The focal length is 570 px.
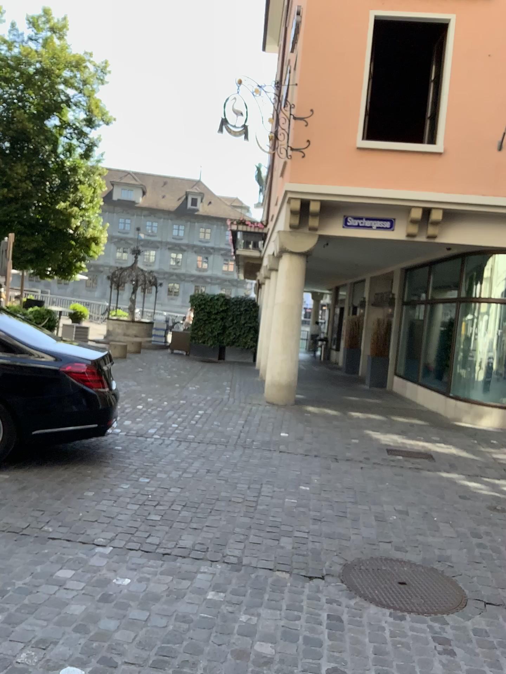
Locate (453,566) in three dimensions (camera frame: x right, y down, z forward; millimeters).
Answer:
(1290, 1498, 3668)

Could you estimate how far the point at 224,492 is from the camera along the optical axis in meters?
4.66

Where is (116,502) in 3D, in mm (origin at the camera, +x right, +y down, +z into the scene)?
(-1036, 1260, 4246)

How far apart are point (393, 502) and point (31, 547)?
2802 mm

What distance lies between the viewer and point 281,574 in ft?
10.9

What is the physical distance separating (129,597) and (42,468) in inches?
92.4

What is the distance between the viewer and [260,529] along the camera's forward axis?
3.96 m

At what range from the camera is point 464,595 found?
328cm

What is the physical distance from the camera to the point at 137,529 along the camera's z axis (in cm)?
379

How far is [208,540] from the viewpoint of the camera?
12.2ft

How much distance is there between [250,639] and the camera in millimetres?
2607

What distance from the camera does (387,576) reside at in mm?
3445

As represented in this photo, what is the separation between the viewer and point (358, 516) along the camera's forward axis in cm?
436

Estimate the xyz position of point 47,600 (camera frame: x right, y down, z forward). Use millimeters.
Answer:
(-1021, 1312, 2797)
